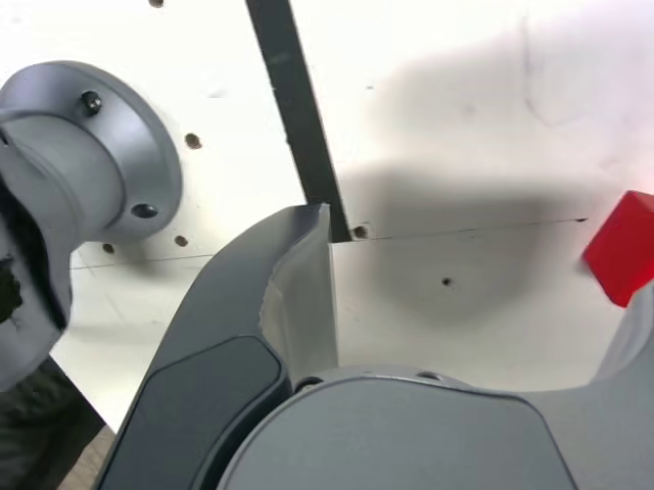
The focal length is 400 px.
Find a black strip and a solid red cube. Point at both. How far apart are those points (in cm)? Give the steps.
Black strip: pixel (289, 86), depth ≈ 18.9 cm
Solid red cube: pixel (618, 255), depth ≈ 17.9 cm
Difference in the image plane ≈ 17.0 cm
Depth difference = 18.9 - 17.9 = 1.0 cm
Total distance = √(difference in the image plane² + depth difference²) = √(17.0² + 1.0²) = 17.0 cm
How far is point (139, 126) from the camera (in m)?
0.20
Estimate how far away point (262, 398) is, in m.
0.07
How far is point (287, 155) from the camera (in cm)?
20.9
